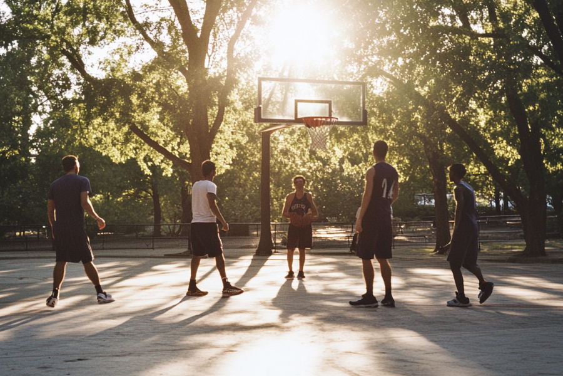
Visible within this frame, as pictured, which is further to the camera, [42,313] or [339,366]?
[42,313]

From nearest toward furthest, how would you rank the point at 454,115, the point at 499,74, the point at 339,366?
the point at 339,366 → the point at 499,74 → the point at 454,115

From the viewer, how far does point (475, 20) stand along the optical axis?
2031 centimetres

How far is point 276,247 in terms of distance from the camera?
2516cm

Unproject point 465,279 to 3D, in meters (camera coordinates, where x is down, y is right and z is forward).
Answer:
(1.82, 3.66, 12.26)

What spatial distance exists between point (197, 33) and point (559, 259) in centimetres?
1508

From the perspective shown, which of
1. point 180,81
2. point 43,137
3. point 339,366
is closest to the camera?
point 339,366

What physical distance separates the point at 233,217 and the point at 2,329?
3257 cm

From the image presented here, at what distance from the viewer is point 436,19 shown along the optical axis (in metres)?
18.6

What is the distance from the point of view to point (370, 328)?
260 inches

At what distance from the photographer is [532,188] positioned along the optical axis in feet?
66.1

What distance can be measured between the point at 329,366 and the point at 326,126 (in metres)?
13.3

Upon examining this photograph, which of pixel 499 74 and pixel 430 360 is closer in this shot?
pixel 430 360

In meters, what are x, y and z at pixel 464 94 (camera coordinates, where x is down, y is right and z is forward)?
(-2.72, 5.35, 18.05)

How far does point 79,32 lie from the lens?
24.5 metres

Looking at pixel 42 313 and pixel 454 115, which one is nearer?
pixel 42 313

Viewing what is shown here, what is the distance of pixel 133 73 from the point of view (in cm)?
2341

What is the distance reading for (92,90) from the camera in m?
23.2

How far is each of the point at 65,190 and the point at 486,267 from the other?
440 inches

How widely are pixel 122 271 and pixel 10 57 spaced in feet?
66.8

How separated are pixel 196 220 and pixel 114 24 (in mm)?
17488

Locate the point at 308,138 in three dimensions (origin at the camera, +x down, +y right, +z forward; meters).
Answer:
(-2.25, 1.22, 28.27)

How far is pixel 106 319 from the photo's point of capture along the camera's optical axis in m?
7.36
